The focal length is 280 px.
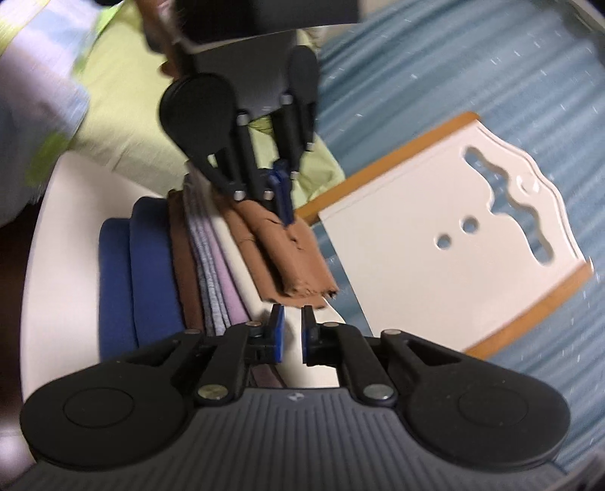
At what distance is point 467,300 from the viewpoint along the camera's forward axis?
0.345 meters

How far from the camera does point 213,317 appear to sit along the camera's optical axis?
15.6 centimetres

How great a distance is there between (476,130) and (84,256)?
0.598 meters

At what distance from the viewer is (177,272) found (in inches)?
7.18

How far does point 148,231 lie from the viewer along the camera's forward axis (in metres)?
0.197

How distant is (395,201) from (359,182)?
7.6 cm

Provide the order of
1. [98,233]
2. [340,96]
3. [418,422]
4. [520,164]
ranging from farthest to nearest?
[340,96]
[520,164]
[98,233]
[418,422]

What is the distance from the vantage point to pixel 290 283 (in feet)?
0.540

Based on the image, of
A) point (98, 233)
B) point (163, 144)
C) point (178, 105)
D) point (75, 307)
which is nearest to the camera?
point (178, 105)

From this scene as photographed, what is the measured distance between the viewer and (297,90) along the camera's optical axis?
175 millimetres

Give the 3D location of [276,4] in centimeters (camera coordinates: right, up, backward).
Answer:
(-0.7, 7.2, -6.0)

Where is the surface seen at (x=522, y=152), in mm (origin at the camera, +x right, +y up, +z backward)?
(385, 164, -351)

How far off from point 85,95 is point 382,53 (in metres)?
1.312

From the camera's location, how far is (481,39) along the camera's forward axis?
0.881 m

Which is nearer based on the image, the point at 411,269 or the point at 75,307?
the point at 75,307

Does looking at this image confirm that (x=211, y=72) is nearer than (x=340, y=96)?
Yes

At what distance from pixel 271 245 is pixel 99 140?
1.440 ft

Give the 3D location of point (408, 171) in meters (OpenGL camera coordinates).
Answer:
(0.189, 0.130, -0.446)

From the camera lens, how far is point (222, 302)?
16.1cm

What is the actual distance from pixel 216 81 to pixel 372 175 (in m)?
0.389

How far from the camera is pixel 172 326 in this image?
16.7 cm

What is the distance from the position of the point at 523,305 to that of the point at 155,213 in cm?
45.2

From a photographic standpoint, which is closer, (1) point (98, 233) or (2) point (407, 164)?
(1) point (98, 233)
